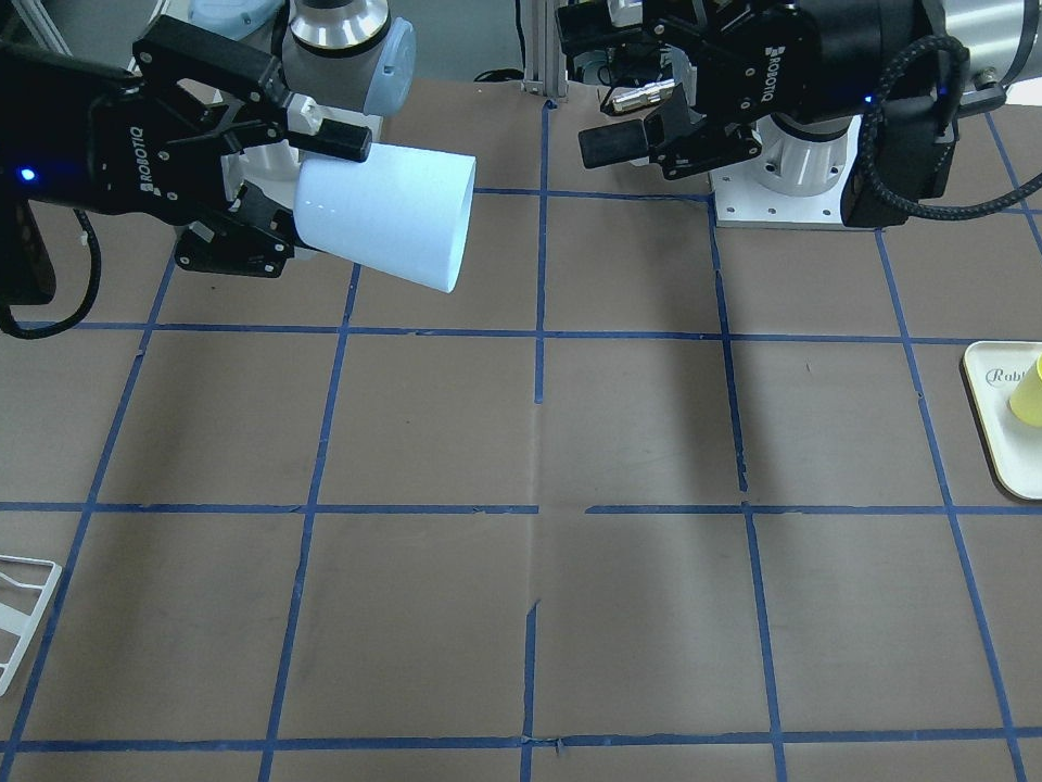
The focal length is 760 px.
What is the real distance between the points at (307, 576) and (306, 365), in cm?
26.9
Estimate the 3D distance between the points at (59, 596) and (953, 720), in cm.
91.9
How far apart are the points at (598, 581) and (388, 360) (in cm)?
38.0
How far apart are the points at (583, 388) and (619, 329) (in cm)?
10.0
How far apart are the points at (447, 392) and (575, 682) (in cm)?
37.0
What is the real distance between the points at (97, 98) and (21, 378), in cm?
72.1
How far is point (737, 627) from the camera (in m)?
0.798
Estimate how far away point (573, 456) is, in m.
0.884
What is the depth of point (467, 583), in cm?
80.6
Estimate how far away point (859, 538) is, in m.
0.856
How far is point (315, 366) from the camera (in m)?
0.935
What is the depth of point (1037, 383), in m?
0.877
